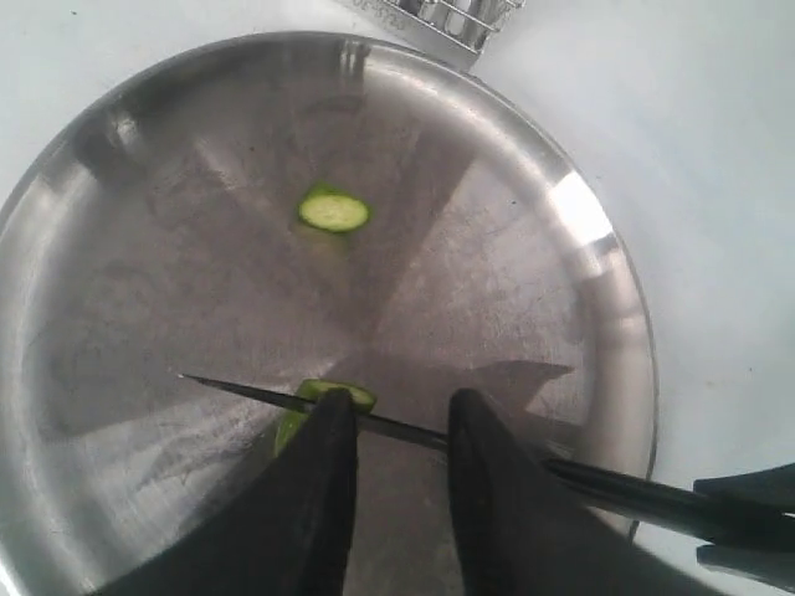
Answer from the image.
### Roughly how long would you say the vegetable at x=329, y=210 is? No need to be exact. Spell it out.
one inch

